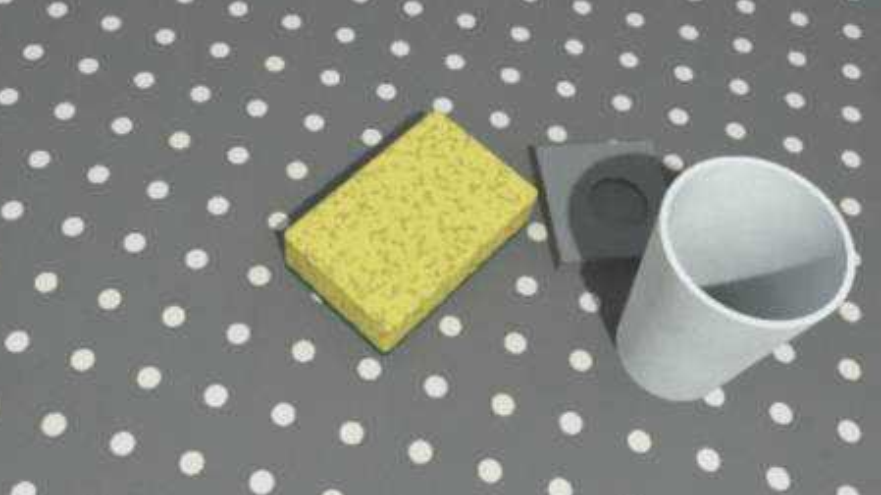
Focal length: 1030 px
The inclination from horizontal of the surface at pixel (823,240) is 84 deg.
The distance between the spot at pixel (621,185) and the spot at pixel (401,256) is 14 centimeters.
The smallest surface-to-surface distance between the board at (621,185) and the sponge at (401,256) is 1 centimeter.
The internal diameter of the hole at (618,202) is 3 centimeters.
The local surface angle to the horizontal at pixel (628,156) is 0 deg.
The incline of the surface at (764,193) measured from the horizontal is 84 deg.
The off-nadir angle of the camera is 30 deg.
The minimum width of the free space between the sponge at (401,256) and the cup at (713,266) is 7 centimeters.
